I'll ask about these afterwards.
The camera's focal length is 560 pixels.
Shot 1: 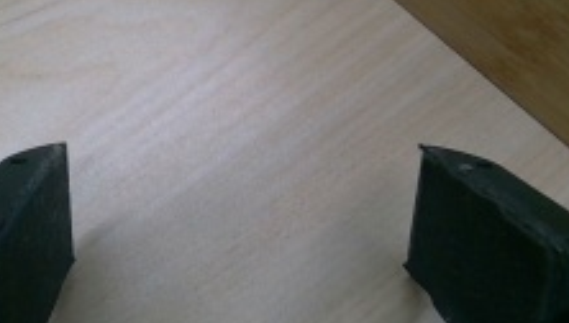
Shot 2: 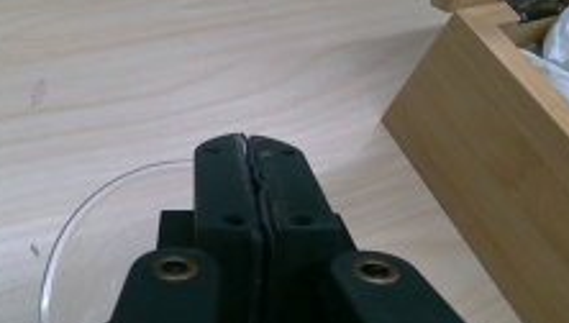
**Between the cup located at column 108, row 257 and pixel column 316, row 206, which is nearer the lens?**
Pixel column 316, row 206

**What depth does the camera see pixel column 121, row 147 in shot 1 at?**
0.117 m

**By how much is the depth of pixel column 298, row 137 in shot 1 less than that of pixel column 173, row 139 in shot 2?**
0.132 m

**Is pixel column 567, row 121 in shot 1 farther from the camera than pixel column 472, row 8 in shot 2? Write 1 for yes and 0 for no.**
0

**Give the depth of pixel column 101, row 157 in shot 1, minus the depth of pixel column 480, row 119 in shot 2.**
-0.133 m

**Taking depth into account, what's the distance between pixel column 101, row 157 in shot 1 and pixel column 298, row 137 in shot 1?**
0.043 m

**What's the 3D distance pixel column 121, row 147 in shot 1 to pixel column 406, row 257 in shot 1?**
0.063 m

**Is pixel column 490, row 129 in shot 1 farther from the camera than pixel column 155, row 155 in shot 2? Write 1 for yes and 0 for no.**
0

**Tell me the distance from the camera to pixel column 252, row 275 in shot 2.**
0.084 m

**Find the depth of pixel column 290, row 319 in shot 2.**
0.084 m

